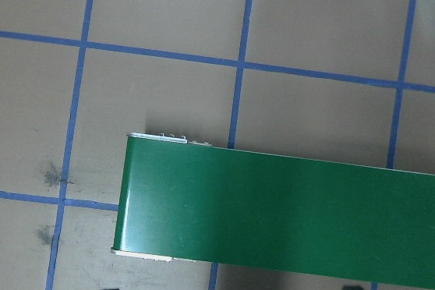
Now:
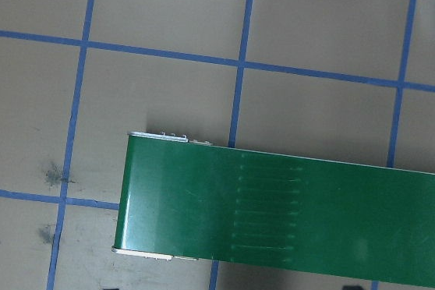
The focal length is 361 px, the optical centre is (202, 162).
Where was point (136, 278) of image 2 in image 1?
[135, 279]
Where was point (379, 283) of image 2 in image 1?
[379, 284]
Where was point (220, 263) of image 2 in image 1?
[219, 265]
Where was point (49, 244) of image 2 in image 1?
[48, 245]
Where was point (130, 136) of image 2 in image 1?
[129, 137]
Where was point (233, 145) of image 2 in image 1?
[232, 146]
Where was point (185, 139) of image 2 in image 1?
[185, 140]
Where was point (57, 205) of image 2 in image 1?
[56, 206]
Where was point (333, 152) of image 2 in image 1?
[332, 153]
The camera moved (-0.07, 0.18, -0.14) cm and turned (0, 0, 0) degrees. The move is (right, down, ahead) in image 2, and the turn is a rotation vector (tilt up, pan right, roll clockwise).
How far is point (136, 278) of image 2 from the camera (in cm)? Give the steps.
Match in image 1: (135, 279)
Lens distortion: small
Corrected for the turn = (135, 279) rotated by (0, 0, 0) degrees = (135, 279)
Parallax in x = 135 − 136 = -1 px, too small to triangulate
Depth by eye ≈ 54.1 cm
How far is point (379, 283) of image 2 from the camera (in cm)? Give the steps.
Match in image 1: (379, 284)
Lens distortion: small
Corrected for the turn = (379, 284) rotated by (0, 0, 0) degrees = (379, 284)
Parallax in y = 284 − 283 = 1 px, too small to triangulate
Depth by eye ≈ 54.2 cm
